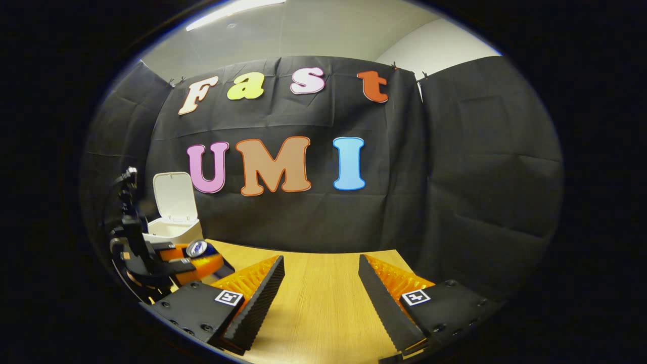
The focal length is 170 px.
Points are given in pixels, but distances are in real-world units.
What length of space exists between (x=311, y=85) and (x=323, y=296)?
114.5 centimetres

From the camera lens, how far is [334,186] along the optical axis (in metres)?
0.821

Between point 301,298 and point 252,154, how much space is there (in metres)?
0.765

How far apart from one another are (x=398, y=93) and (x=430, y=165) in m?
0.530

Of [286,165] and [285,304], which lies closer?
[285,304]

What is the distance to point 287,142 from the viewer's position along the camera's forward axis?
77.9 cm

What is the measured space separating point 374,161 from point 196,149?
0.993m

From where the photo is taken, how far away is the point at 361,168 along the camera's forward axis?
809 millimetres

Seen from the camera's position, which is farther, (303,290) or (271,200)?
(271,200)

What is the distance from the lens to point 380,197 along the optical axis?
83.0 centimetres

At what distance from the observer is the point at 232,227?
0.845m

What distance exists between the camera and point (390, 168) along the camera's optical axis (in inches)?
31.67

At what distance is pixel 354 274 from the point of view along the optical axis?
62.9 centimetres

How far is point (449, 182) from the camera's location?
0.683m

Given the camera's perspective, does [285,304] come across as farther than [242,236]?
No

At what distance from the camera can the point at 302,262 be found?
0.737 metres

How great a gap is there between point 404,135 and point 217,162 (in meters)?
1.037

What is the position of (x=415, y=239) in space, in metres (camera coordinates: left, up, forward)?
(-0.606, -0.289, 0.874)

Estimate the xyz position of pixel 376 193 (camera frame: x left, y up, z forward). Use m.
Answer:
(-0.306, 0.026, 0.827)

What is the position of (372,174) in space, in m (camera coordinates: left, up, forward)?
(-0.281, 0.140, 0.812)

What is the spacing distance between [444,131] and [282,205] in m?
1.020
